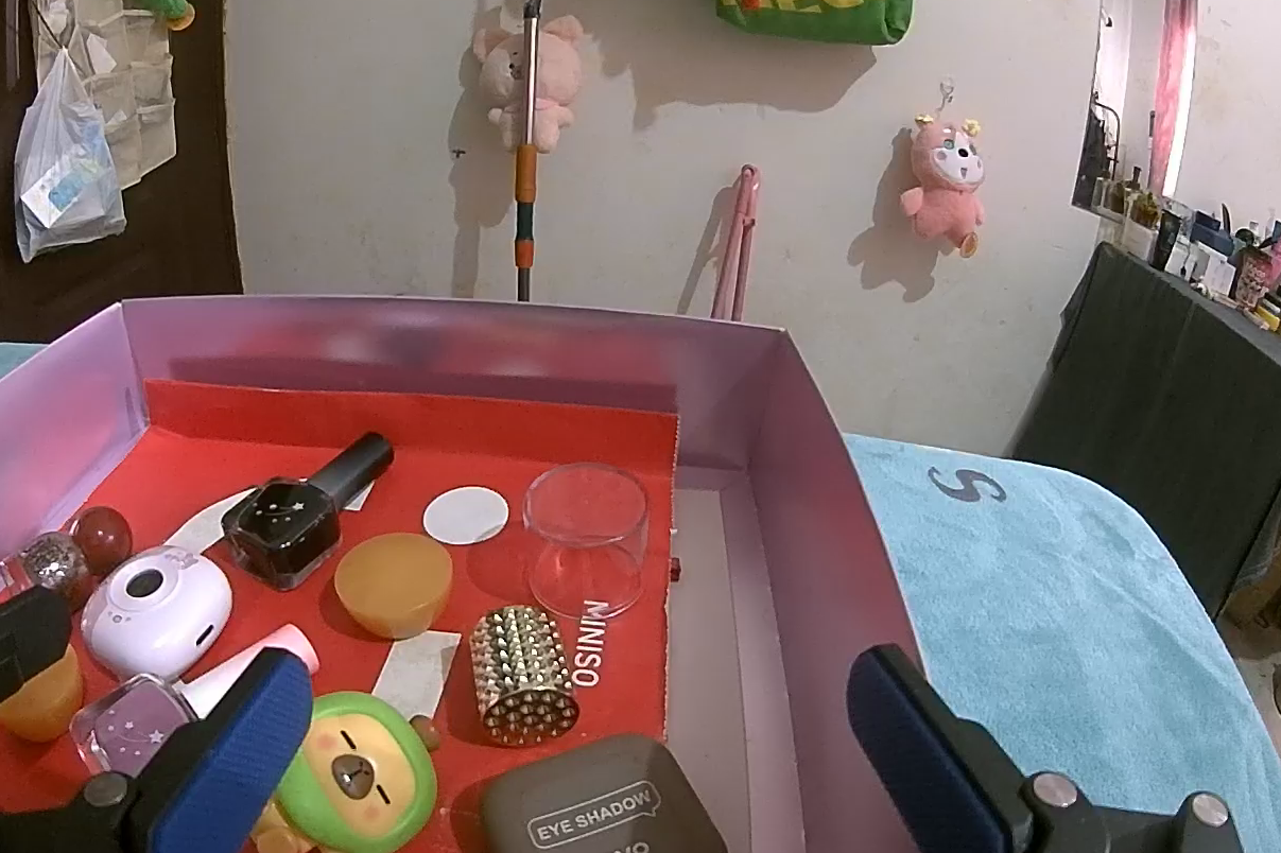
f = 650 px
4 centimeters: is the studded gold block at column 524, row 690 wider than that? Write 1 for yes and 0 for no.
0
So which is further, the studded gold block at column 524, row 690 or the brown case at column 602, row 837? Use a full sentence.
Of the pair the studded gold block at column 524, row 690 and the brown case at column 602, row 837, the one farther out is the studded gold block.
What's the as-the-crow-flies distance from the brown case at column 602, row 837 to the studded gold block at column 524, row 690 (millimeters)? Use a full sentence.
Measured point to point, the brown case at column 602, row 837 and the studded gold block at column 524, row 690 are 41 millimeters apart.
